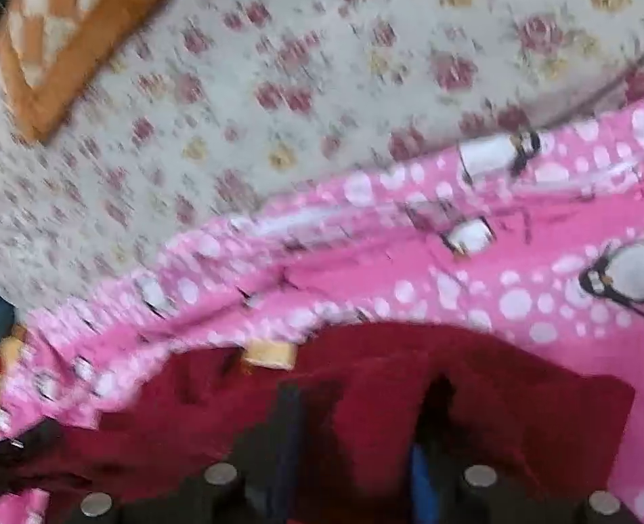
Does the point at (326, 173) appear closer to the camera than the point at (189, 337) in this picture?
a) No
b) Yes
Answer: b
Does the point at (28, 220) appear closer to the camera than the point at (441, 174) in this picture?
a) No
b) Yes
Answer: a
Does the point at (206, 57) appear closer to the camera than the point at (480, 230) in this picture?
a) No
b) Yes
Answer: a
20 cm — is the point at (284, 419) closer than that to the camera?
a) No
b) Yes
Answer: b
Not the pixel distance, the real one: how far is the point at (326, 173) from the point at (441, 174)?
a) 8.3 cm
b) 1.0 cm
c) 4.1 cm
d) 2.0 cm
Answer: a
